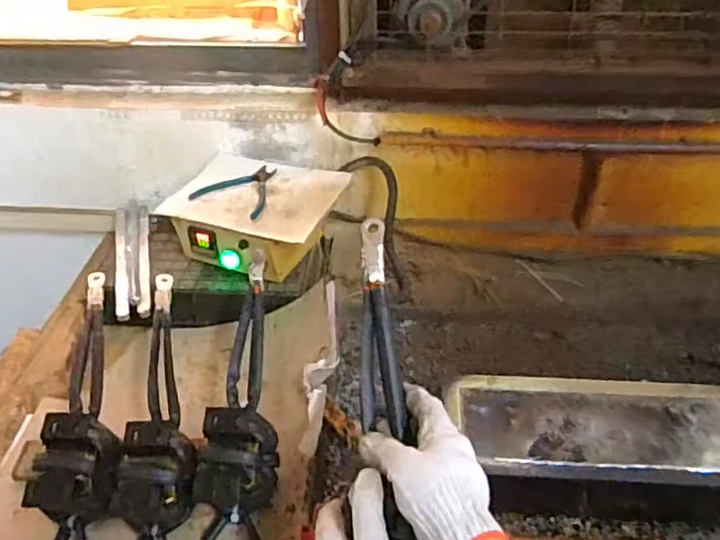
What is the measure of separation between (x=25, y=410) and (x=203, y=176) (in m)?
0.429

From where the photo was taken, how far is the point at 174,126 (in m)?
1.074

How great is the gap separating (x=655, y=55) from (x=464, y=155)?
32.0cm

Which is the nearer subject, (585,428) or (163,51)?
(585,428)

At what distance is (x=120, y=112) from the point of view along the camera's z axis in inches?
42.01

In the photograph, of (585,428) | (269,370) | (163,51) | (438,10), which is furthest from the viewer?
(163,51)

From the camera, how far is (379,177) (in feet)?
3.660

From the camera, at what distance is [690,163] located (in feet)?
3.477

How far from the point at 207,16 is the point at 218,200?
0.315 m

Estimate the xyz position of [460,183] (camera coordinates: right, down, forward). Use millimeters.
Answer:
(172, -148, 1100)

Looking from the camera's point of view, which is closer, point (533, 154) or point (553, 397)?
point (553, 397)

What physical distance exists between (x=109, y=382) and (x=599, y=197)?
0.834 meters

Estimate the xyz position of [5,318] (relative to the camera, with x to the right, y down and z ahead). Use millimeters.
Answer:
(-746, 103, 1355)

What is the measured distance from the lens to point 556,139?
105.4cm

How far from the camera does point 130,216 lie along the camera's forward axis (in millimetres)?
1108

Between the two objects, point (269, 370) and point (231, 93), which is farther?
point (231, 93)

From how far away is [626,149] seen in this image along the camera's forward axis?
3.446 feet

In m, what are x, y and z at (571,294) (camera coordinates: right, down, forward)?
(0.340, 0.039, 1.037)

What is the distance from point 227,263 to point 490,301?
1.342ft

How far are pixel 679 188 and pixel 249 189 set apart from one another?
71.1 cm

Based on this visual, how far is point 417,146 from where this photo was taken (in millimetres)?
1065

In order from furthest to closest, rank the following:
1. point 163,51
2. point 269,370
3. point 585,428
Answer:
1. point 163,51
2. point 269,370
3. point 585,428

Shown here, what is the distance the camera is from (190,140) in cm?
108.7
